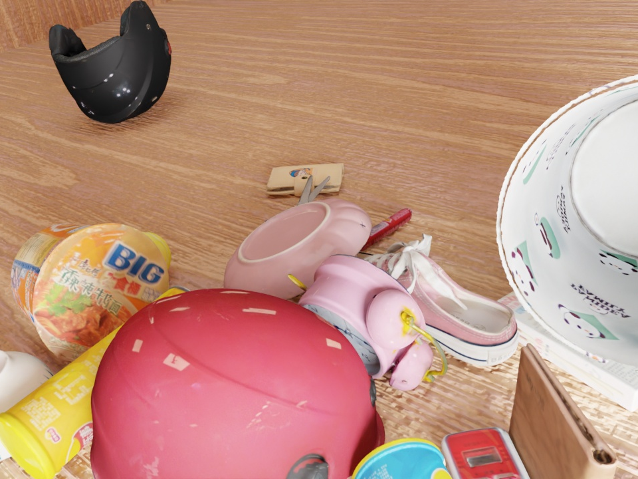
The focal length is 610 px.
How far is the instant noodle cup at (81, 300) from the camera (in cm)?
66.7
